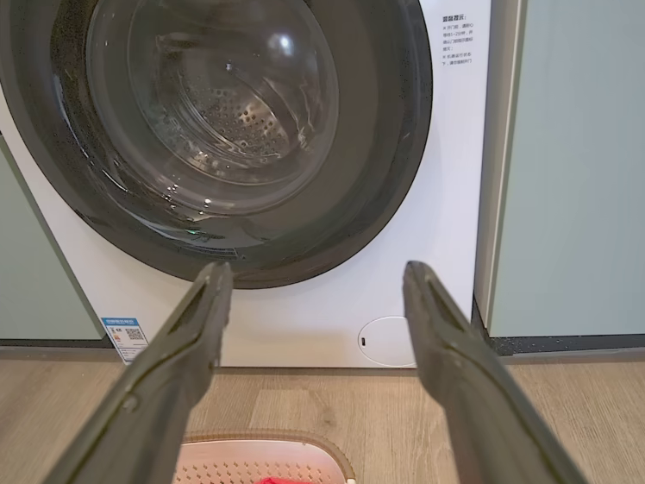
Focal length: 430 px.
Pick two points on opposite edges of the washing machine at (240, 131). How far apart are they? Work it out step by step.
Real size ≈ 59.6 cm
Endpoints: (2, 131), (482, 131)
Size in the image = 482 - 2 = 480 px
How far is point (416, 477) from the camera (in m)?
0.557
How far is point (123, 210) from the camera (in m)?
0.565
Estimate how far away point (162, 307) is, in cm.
67.4
